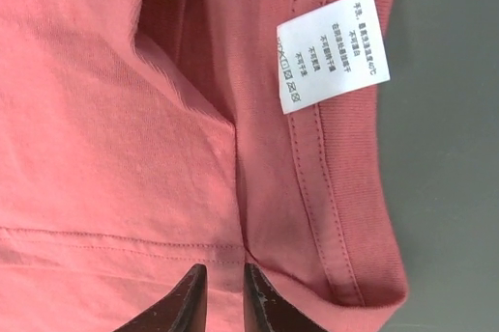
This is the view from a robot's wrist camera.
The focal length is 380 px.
- With respect to the red cloth near (112, 147), is the white label on the right or the left as seen in the photo? Answer in JSON.
- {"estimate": "right"}
- Is the 2 centimeters finger gap too small to fit the white label? Answer in JSON.
- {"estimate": true}
- Image-space vertical direction needed to move the red cloth near (112, 147) onto the white label: up or down? Answer in JSON.
- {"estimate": "up"}
